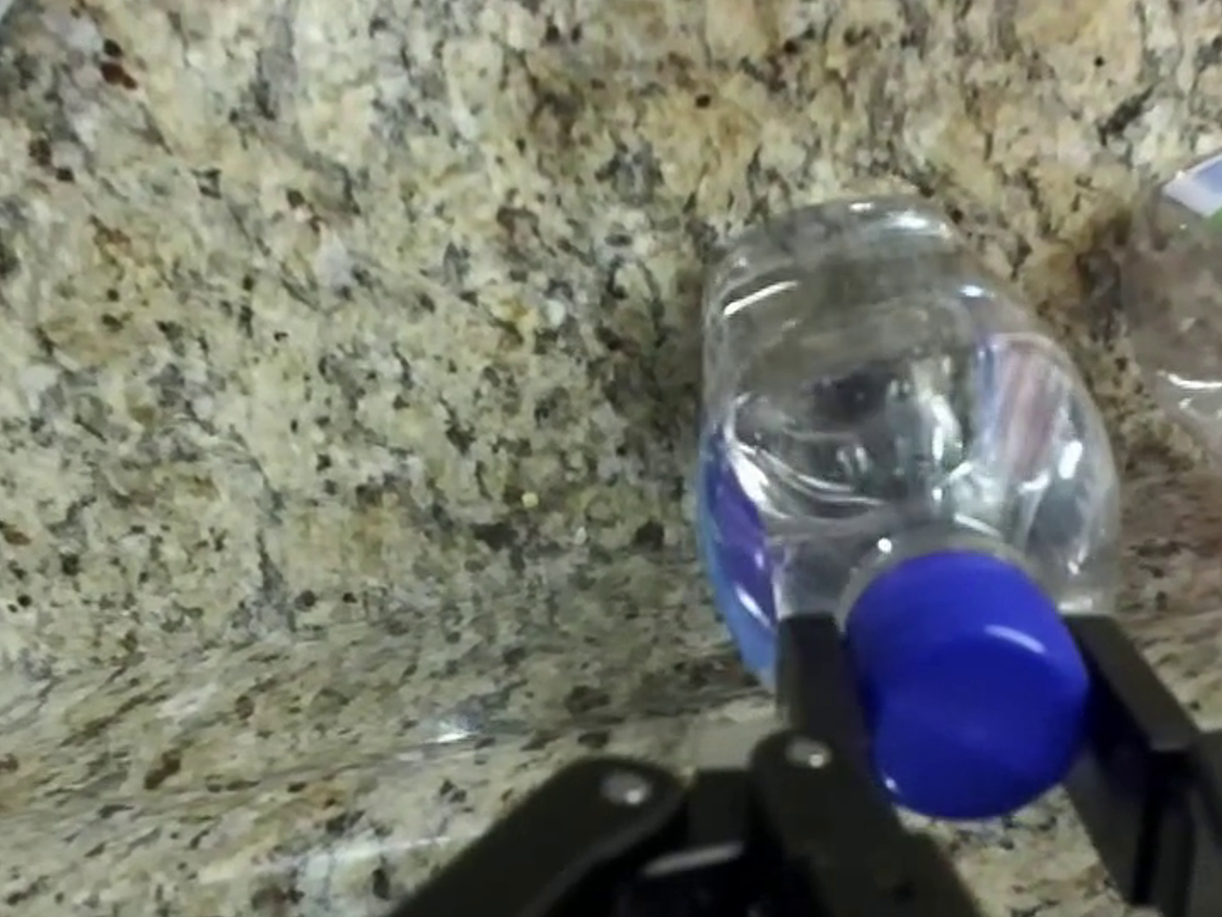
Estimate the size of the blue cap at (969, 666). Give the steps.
Actual size: about 3.3 cm
Edges: (944, 552), (1001, 813)
Size in the image = sqrt((1001 - 944)^2 + (813 - 552)^2) = 267 px
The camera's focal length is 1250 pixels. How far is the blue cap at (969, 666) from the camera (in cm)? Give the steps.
Distance from the camera = focal length * actual size / size in the image = 1250 * 3.3 / 267 = 15.4 cm
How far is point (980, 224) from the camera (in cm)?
29.3
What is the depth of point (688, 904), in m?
0.118
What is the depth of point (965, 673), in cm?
14.6
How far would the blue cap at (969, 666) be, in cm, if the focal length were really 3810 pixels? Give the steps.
Distance from the camera = focal length * actual size / size in the image = 3810 * 3.3 / 267 = 47.1 cm
